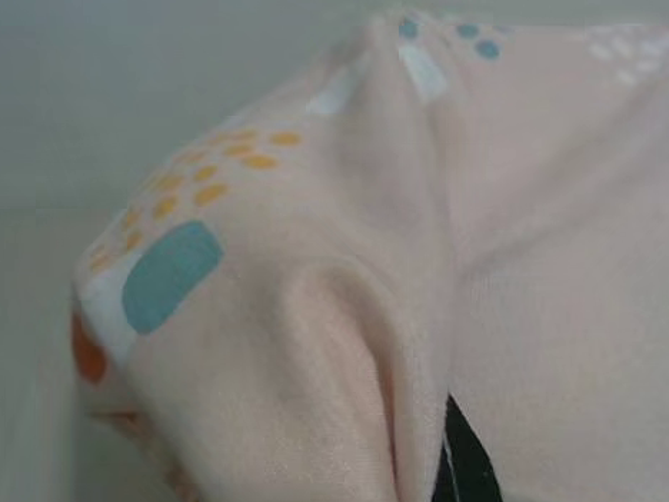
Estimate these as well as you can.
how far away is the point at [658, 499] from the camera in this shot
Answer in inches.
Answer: About 4.0 in
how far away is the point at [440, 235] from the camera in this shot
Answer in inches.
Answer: About 4.2 in
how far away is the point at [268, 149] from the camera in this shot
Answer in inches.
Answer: About 5.0 in
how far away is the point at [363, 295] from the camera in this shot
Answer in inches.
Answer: About 3.0 in
